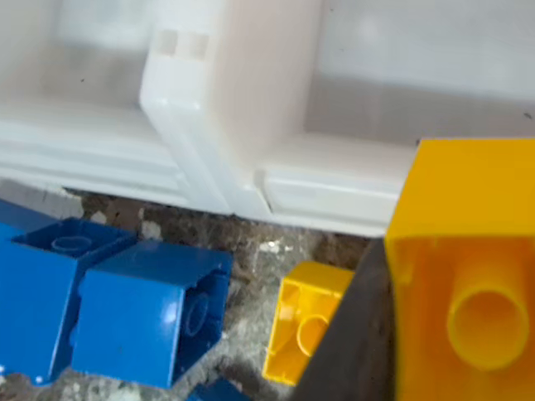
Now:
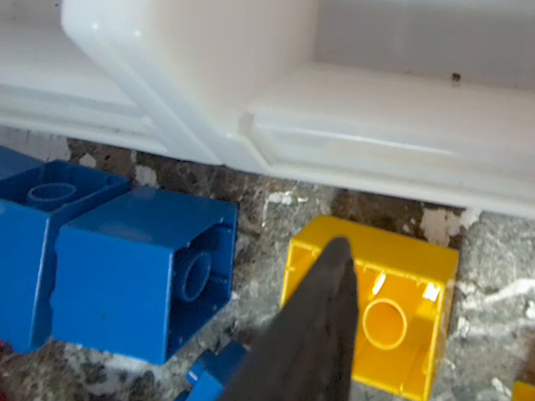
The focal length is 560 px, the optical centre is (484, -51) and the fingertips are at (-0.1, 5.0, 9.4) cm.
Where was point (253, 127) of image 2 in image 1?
[264, 181]
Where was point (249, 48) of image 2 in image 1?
[263, 119]
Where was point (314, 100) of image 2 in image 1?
[310, 160]
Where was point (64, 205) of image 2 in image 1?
[87, 253]
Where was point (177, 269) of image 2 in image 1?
[186, 305]
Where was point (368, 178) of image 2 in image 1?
[351, 223]
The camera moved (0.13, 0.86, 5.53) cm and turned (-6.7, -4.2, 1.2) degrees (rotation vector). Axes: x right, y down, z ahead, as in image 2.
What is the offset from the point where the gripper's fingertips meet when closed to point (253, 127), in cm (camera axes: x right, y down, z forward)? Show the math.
Same point in image 1: (264, 181)
Lens distortion: small
With the camera's turn undone = (264, 181) rotated by (6.7, 4.2, -1.2) degrees = (322, 107)
Parallax in x = 322 - 253 = 69 px
Pixels from centre = 322 - 484 = -162 px
Depth = (focal length * move right - pixels from centre * move ahead) / parallax = (560 * 0.13 - (-162) * 5.53) / 69 = (72.8 - (-895.86)) / 69 = 968.66 / 69 = 14.0 cm
Right of the camera: about -5.8 cm
Down from the camera: about 4.2 cm
From the fingertips = (right, down, depth) - fingertips = (-5.8, 4.2, 14.0) - (-0.1, 5.0, 9.4) = (-5.7, -0.8, 4.6) cm
Between the fingers? no
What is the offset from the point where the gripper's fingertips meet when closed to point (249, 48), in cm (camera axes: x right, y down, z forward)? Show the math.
Same point in image 1: (263, 119)
Lens distortion: small
With the camera's turn undone = (263, 119) rotated by (6.7, 4.2, -1.2) degrees = (317, 50)
Parallax in x = 317 - 249 = 68 px
Pixels from centre = 317 - 484 = -167 px
Depth = (focal length * move right - pixels from centre * move ahead) / parallax = (560 * 0.13 - (-167) * 5.53) / 68 = (72.8 - (-923.51)) / 68 = 996.31 / 68 = 14.7 cm
Right of the camera: about -6.2 cm
Down from the camera: about 2.4 cm
From the fingertips = (right, down, depth) - fingertips = (-6.2, 2.4, 14.7) - (-0.1, 5.0, 9.4) = (-6.1, -2.6, 5.3) cm
Between the fingers? no
